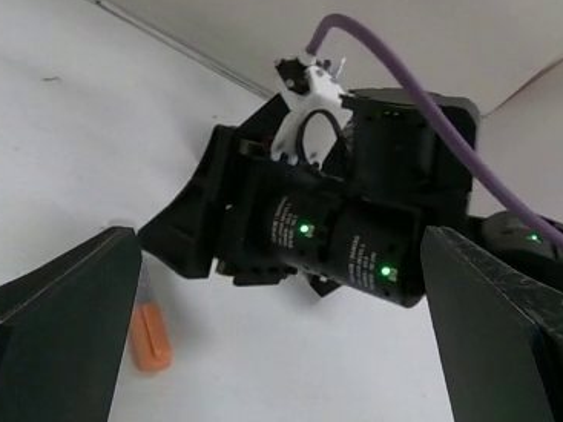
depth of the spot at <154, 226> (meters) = 0.420
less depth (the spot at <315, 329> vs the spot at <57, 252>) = spot at <57, 252>
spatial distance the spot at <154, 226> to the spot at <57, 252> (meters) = 0.066
